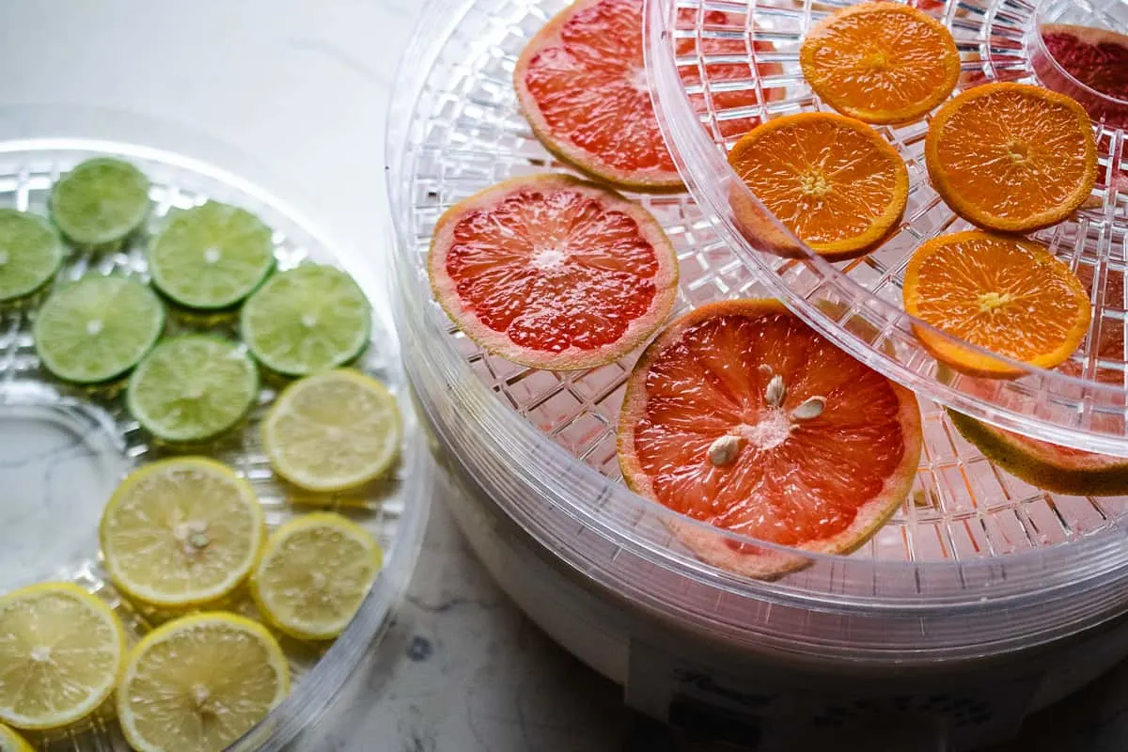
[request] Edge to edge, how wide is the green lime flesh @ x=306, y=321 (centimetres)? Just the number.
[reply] 4.9
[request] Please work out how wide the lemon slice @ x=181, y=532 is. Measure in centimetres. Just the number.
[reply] 5.7
